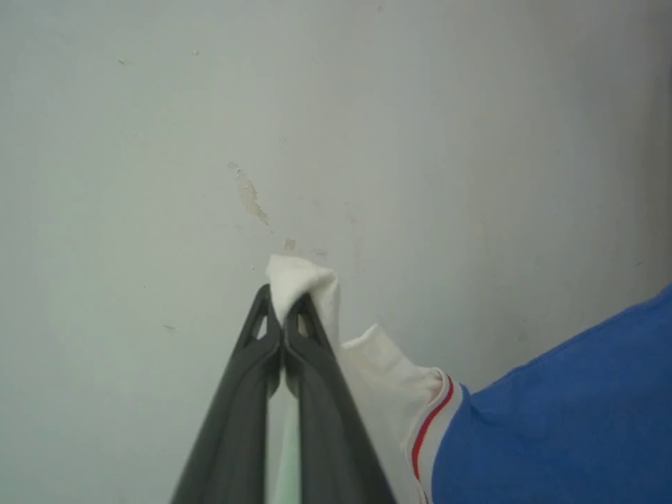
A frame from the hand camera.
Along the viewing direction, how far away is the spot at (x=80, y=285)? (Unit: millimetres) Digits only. 332
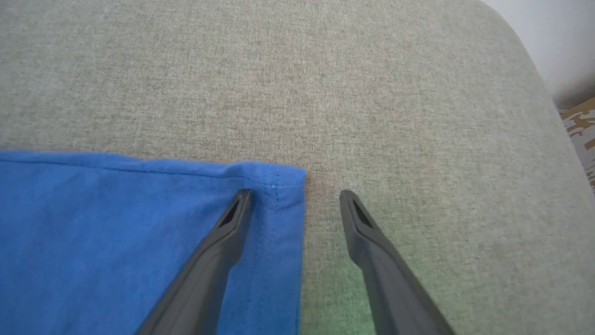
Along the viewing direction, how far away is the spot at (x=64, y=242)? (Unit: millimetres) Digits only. 83
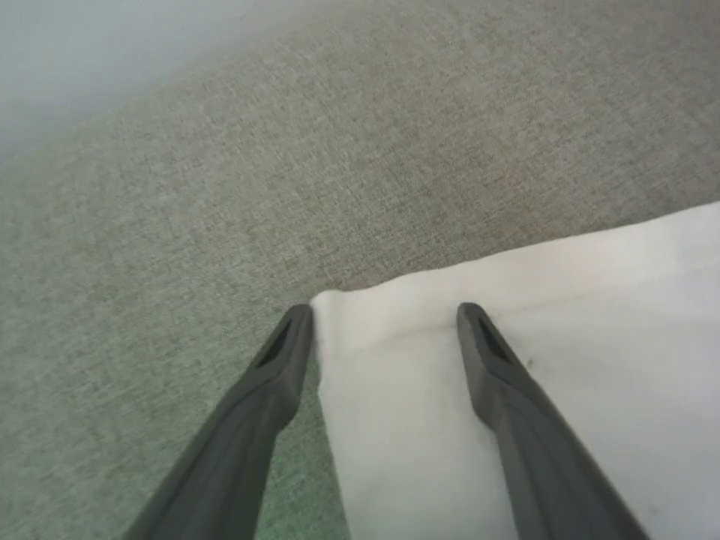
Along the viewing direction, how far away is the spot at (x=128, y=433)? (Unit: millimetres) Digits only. 114
